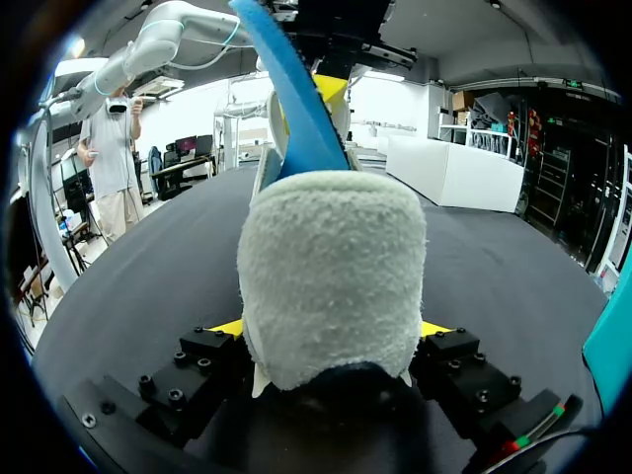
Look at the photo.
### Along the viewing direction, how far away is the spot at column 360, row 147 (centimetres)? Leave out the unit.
214.5

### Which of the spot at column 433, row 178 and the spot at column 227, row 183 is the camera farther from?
spot at column 227, row 183

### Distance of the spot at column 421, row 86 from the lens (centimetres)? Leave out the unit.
351.4

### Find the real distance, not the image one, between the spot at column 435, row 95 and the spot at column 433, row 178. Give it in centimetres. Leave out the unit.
512.3

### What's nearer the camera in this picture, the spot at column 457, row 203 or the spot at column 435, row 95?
spot at column 457, row 203

